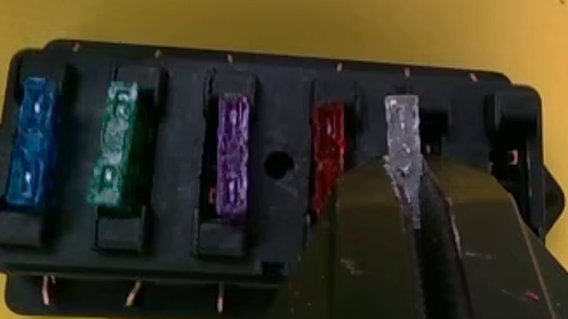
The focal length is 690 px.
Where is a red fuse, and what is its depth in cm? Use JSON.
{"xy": [330, 122], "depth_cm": 11.3}
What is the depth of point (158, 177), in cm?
11.1
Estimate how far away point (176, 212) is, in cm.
10.9
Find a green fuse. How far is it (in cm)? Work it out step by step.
Position in the image: (113, 184)
Opposite edges: (110, 206), (127, 84)
Span in the image = √((127 − 110)² + (206 − 84)²) = 123 px
Real span ≈ 2.0 cm
Depth = focal length × real span / span in the image = 690 × 2.0 / 123 = 11.2 cm
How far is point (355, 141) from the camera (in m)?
0.116
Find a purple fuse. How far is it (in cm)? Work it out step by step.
Position in the image: (233, 110)
Opposite edges: (231, 219), (234, 94)
Span in the image = √((234 − 231)² + (219 − 94)²) = 125 px
Real span ≈ 2.0 cm
Depth = focal length × real span / span in the image = 690 × 2.0 / 125 = 11.0 cm
